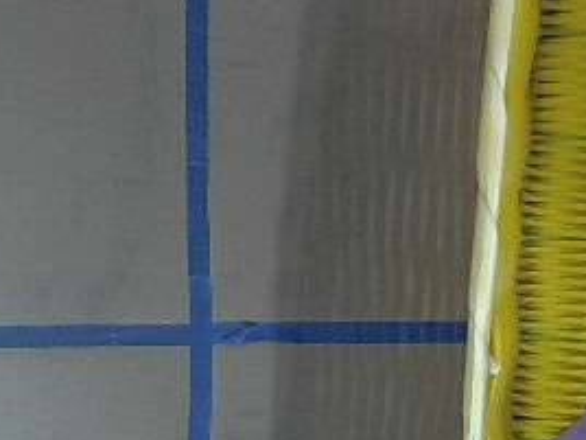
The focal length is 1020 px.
<question>I'd like the distance from the camera to point x=51, y=314. [centimeters] Digits only.</question>
<answer>44.5</answer>
<question>Could you estimate how far point x=569, y=329 is from the camera? [centimeters] Digits only.</question>
<answer>46.7</answer>
<question>Give me the depth of point x=335, y=143. [centimeters] Digits only.</question>
<answer>45.8</answer>
<question>From the camera, how far is point x=342, y=294? [centimeters] Digits only.</question>
<answer>46.1</answer>
<question>I'd like to know the distance between point x=110, y=239 and point x=569, y=329. [centimeters] Digits only.</question>
<answer>20.6</answer>
